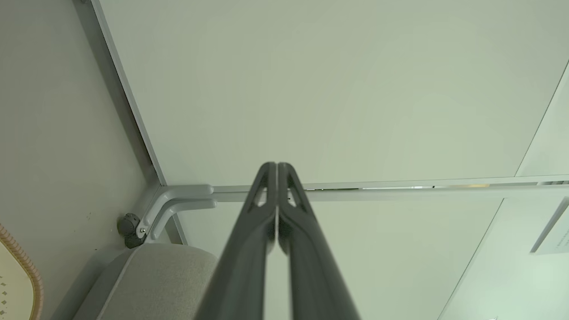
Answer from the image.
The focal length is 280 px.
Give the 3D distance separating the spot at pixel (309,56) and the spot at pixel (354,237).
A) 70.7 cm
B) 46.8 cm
A
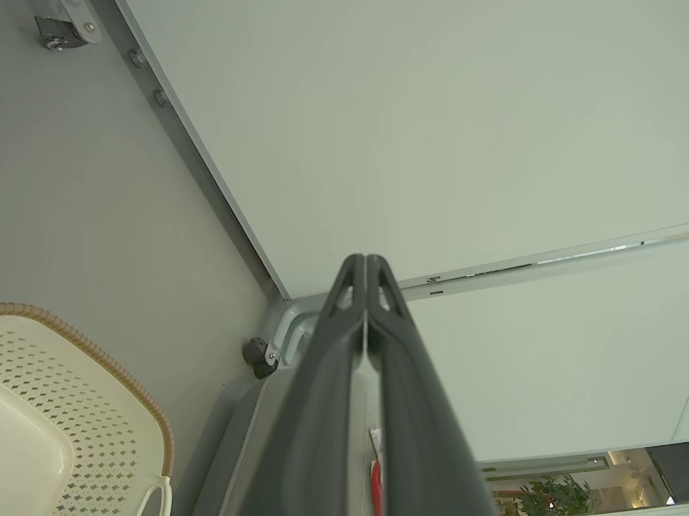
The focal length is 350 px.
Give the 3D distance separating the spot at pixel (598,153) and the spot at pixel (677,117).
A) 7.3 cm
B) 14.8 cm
B
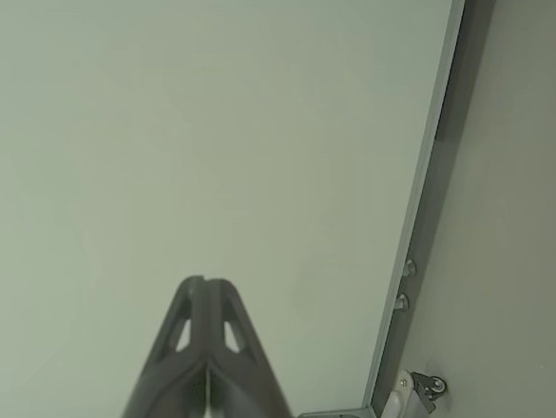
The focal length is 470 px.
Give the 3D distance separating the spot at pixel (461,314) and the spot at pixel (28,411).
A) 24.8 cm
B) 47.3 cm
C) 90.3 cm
C
